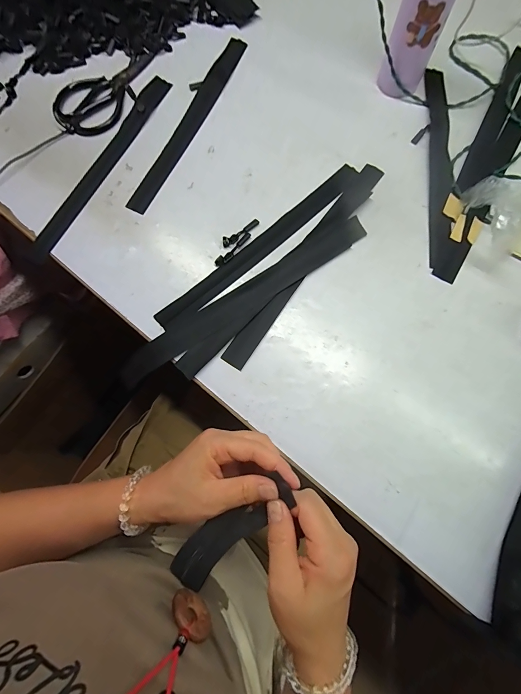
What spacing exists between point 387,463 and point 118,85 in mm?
673

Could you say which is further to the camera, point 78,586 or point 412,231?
point 412,231

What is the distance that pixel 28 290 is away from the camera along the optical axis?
25.48 inches

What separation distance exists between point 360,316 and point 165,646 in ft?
1.19

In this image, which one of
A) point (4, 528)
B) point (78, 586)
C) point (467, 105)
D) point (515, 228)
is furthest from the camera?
point (467, 105)

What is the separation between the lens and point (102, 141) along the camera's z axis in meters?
0.48

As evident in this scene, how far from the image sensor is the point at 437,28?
0.41 m

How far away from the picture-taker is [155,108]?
49.6 centimetres

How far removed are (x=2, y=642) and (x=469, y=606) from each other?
39.3 centimetres

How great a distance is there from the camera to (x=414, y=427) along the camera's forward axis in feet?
1.22

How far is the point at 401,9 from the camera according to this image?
0.41m

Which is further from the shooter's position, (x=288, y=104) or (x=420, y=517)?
(x=288, y=104)

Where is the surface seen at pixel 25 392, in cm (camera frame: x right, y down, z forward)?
(-54.3, 10.6, 73.1)

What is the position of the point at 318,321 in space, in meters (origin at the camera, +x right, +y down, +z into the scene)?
(0.075, -0.034, 0.407)

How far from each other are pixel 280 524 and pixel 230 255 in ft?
1.07

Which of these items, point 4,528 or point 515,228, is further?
point 515,228

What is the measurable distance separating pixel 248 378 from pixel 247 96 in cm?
44.9

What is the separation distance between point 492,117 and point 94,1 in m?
0.65

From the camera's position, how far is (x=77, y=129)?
0.48 meters

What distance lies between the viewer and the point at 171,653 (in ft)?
0.68

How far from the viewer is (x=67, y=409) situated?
2.922 ft

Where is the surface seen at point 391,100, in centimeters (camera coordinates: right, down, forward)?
(20.3, -38.4, 49.1)

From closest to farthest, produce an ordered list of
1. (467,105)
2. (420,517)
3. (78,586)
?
(78,586) → (420,517) → (467,105)
